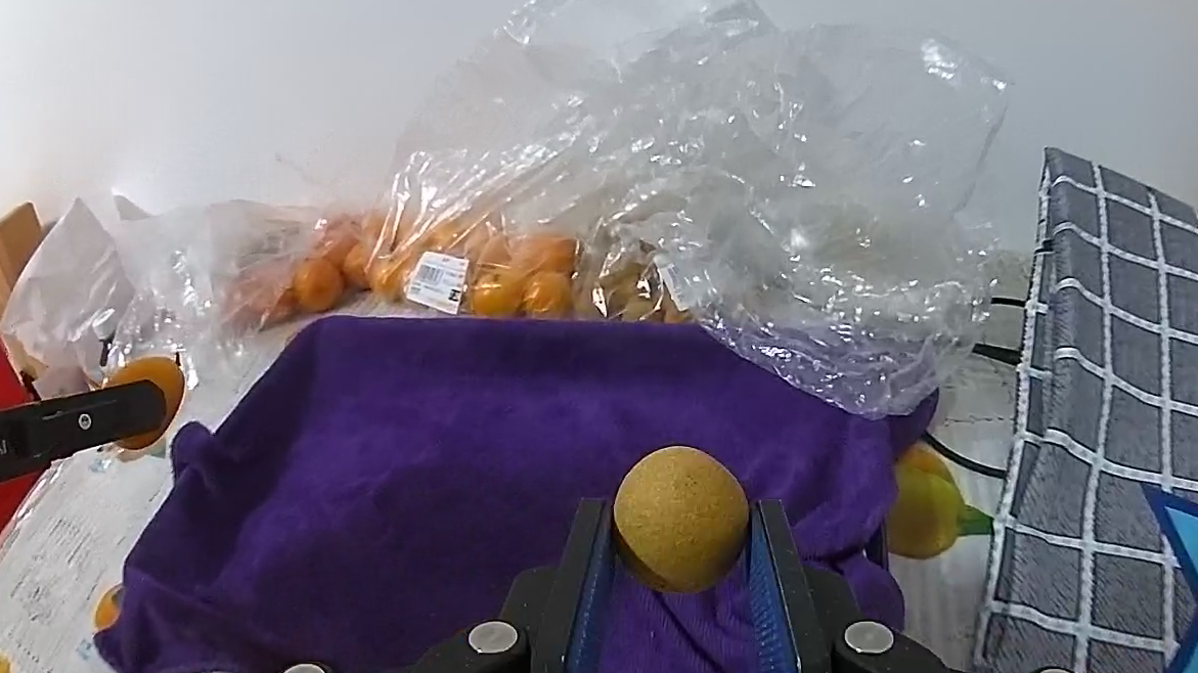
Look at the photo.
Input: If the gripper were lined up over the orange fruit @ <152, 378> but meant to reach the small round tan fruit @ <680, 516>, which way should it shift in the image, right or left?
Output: right
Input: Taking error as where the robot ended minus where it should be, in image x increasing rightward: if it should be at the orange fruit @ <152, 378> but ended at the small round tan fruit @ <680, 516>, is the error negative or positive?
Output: positive
